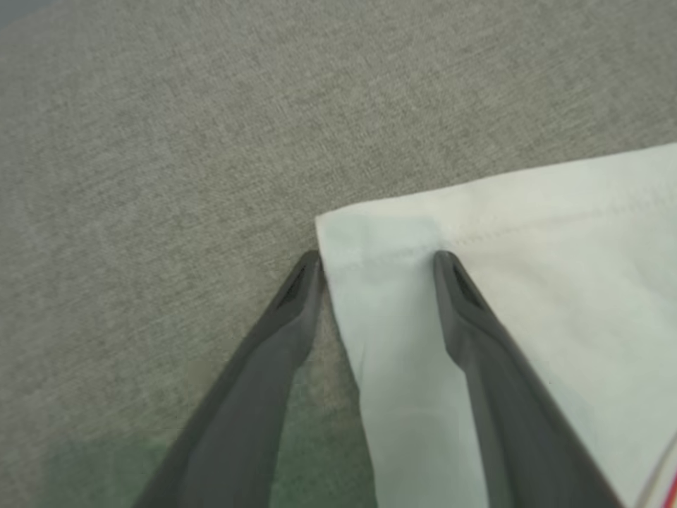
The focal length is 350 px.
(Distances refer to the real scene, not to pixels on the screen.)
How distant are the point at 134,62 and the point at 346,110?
7.2cm

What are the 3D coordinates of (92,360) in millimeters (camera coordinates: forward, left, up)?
(95, 65, -28)

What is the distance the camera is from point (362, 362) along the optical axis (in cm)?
9.3

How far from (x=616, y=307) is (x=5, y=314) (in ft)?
0.563

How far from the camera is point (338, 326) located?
94 millimetres

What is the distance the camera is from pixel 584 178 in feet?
0.309

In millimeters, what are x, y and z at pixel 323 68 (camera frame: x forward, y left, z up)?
(106, 5, 58)

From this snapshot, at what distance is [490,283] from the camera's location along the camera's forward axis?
0.312 ft

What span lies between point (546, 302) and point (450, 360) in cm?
3.2

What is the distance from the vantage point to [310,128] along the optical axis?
0.336ft

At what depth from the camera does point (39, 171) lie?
10.6 centimetres

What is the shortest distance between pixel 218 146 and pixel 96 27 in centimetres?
6.8

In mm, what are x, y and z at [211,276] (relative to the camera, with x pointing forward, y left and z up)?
(96, 34, -6)

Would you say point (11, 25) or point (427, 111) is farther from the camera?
point (11, 25)

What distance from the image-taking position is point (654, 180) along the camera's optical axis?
3.73 inches

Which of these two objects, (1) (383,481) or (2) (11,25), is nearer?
(1) (383,481)

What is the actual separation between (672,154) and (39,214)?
19.1 cm

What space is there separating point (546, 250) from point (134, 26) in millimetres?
152

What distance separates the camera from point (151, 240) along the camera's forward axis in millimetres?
99

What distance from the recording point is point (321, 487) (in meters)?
0.087

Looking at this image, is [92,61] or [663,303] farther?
[92,61]
